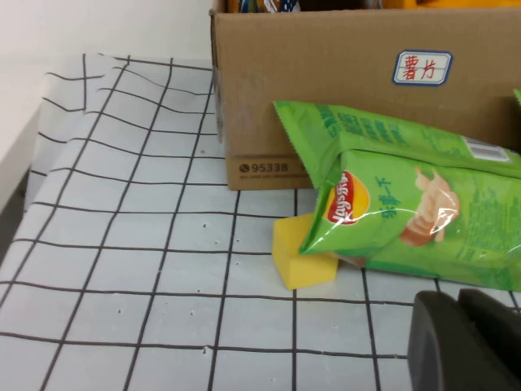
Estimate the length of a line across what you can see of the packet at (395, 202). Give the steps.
Real span: about 10.7 cm
Edge pixels: (385, 269), (409, 121)
Apparent span = sqrt((409 - 385)^2 + (269 - 121)^2) = 150 px
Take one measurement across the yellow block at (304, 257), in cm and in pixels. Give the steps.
Real span: about 4.9 cm
Edge pixels: (295, 216), (311, 284)
Apparent span = sqrt((311 - 295)^2 + (284 - 216)^2) = 70 px
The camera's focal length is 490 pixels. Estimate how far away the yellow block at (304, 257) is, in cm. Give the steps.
Distance from the camera = focal length * real span / apparent span = 490 * 4.9 / 70 = 34.3 cm
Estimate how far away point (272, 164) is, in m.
0.40
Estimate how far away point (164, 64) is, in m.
0.61
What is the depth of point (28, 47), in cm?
61.4
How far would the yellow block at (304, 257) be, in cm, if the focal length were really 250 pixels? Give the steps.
Distance from the camera = focal length * real span / apparent span = 250 * 4.9 / 70 = 17.5 cm
